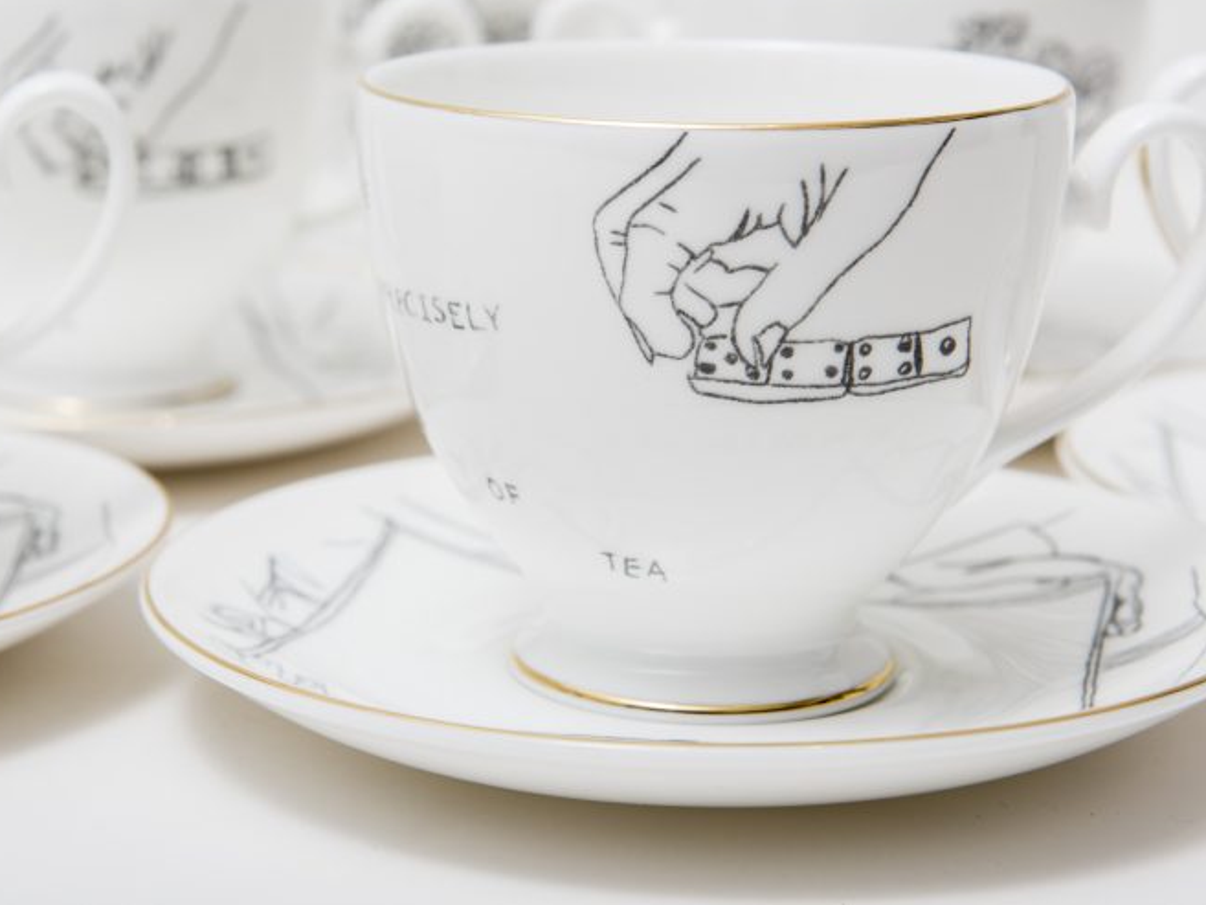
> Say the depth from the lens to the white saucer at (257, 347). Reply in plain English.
It's 0.652 metres away.
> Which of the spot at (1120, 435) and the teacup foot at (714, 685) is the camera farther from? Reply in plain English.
The spot at (1120, 435) is the more distant one.
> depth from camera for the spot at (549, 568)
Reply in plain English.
Maybe 0.472 metres.
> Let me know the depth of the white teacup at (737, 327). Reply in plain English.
The camera is 0.443 metres from the white teacup at (737, 327).
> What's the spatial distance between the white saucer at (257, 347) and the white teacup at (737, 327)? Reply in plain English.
About 0.219 metres, straight-line.
